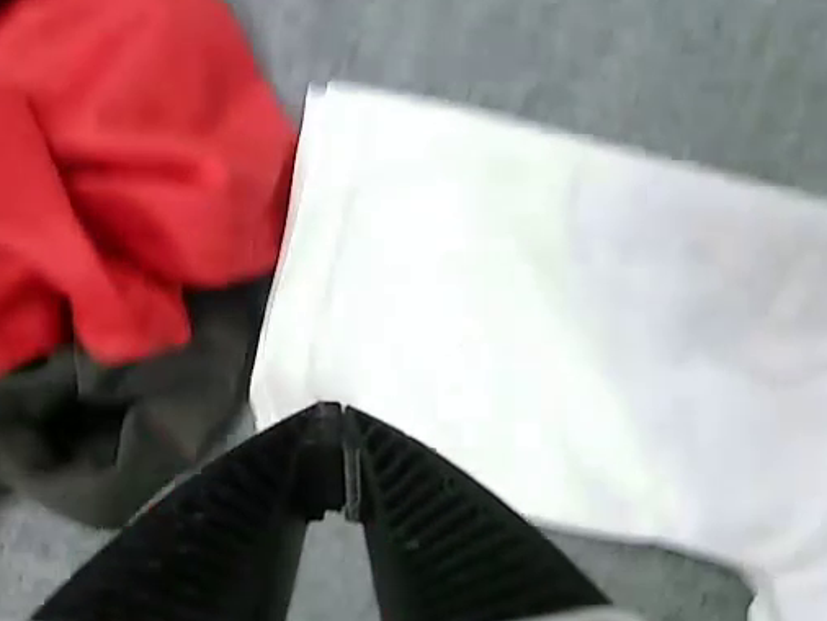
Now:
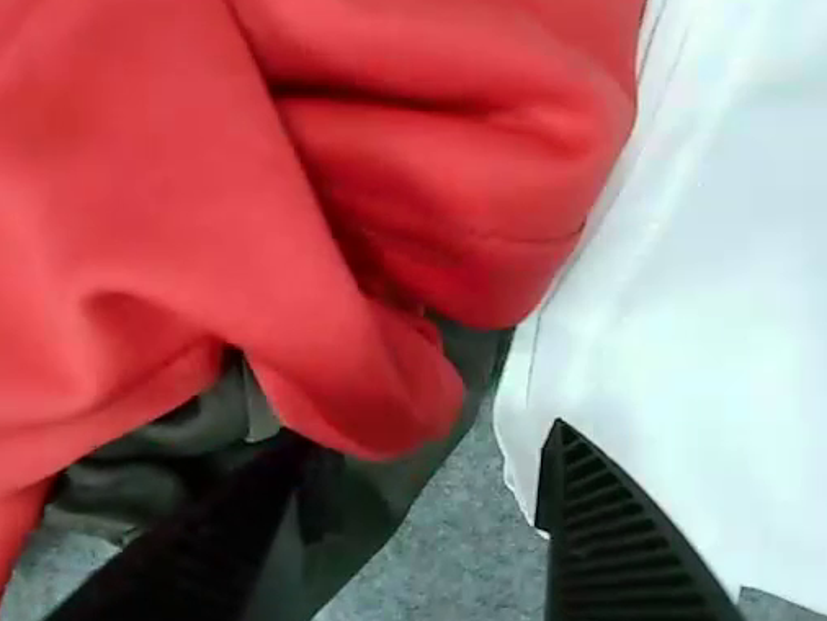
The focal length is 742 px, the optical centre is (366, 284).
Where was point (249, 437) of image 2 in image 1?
[78, 391]
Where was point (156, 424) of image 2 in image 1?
[19, 374]
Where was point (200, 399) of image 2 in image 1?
[51, 357]
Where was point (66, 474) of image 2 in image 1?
out of view
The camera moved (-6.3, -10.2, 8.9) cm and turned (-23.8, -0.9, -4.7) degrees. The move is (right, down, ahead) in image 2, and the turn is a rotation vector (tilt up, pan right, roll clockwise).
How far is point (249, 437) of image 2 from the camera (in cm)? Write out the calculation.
Same point in image 1: (78, 391)
Lens distortion: small
Corrected for the turn = (78, 391) rotated by (23.8, 0.9, 4.7) degrees = (87, 53)
Shift in y = 53 - 437 = -384 px
Pixels from centre = 53 - 284 = -231 px
Depth = (focal length * move down - pixels from centre * move ahead) / shift = (742 * (-10.2) - (-231) * 8.9) / (-384) = (-7568.4 - (-2055.9)) / (-384) = -5512.5 / (-384) = 14.4 cm
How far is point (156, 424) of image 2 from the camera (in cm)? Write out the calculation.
Same point in image 1: (19, 374)
Lens distortion: small
Corrected for the turn = (19, 374) rotated by (23.8, 0.9, 4.7) degrees = (24, 29)
Shift in y = 29 - 424 = -395 px
Pixels from centre = 29 - 284 = -255 px
Depth = (focal length * move down - pixels from centre * move ahead) / shift = (742 * (-10.2) - (-255) * 8.9) / (-395) = (-7568.4 - (-2269.5)) / (-395) = -5298.9 / (-395) = 13.4 cm
